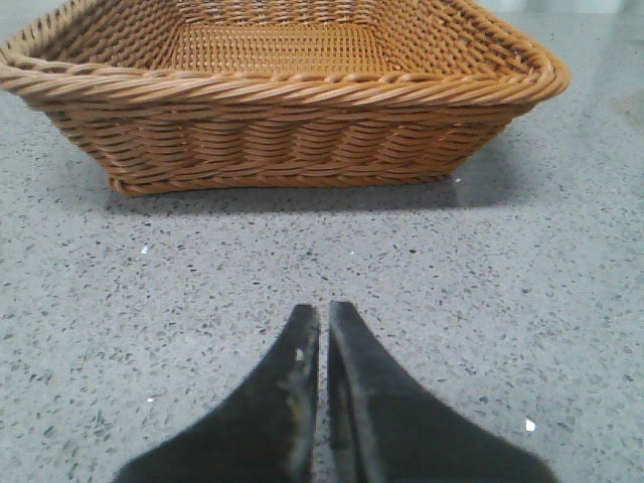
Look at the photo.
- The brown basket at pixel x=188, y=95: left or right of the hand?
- Left
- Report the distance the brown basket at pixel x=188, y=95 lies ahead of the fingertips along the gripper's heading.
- 8.6 centimetres
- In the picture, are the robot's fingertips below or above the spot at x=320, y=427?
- Above
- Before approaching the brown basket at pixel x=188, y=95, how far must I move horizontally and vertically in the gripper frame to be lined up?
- Left: 4.6 centimetres, then up: 5.2 centimetres
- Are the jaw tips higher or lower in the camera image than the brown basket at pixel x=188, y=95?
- Lower
